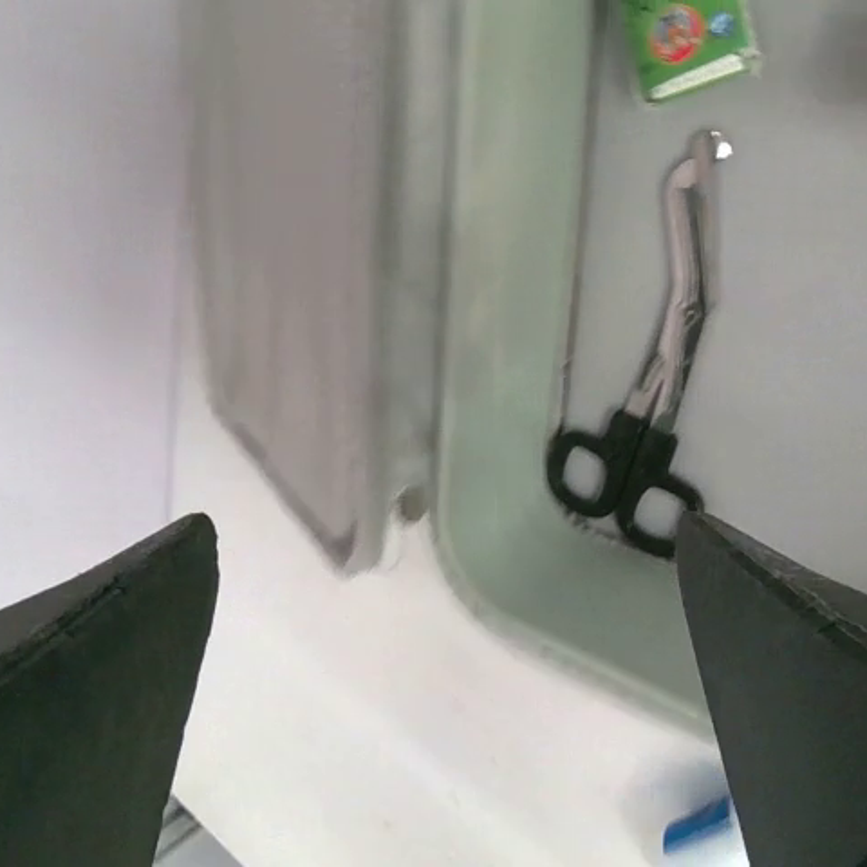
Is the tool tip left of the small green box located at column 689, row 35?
Yes
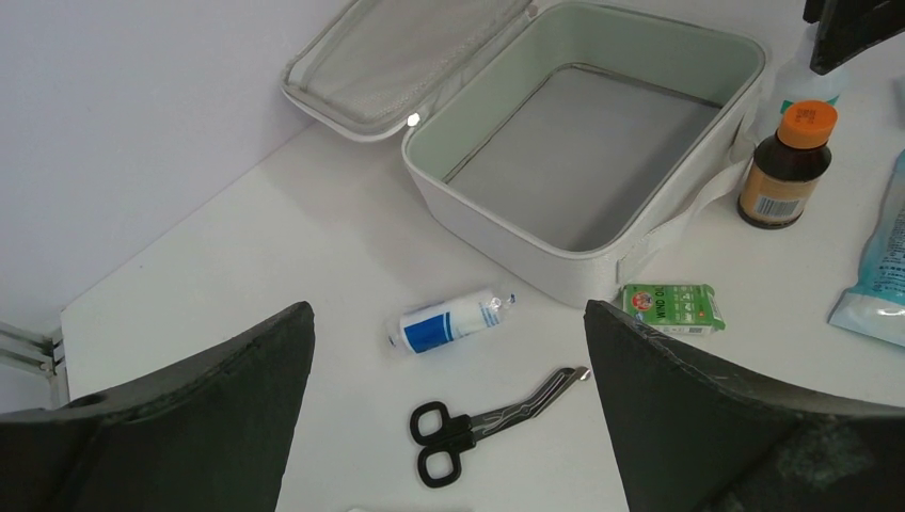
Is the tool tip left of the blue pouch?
Yes
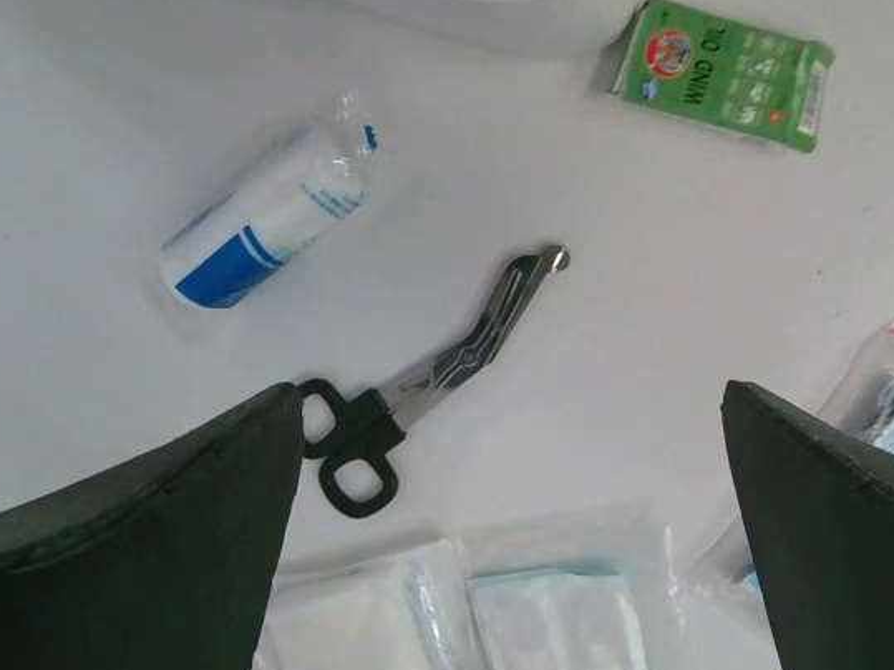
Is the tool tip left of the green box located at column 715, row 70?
Yes
